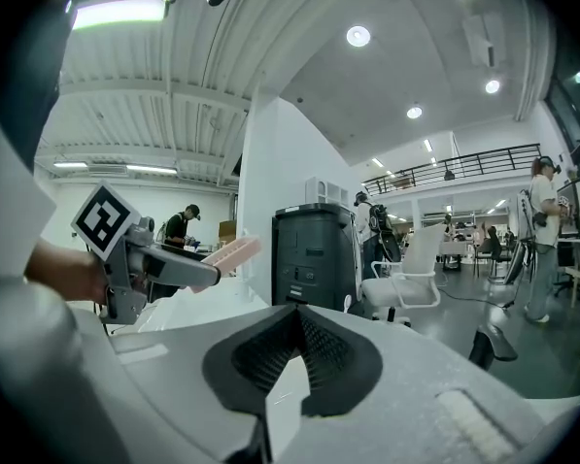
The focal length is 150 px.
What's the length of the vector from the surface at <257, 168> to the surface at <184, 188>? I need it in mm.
~3542 millimetres

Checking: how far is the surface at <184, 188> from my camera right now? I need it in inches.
I'd estimate 135.4 inches.

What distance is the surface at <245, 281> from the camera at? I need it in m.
Approximately 0.645 metres.

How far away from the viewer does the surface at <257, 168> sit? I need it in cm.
Depth: 112.0 centimetres.

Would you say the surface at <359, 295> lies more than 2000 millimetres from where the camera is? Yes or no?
No

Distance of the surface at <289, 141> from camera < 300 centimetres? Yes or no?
Yes

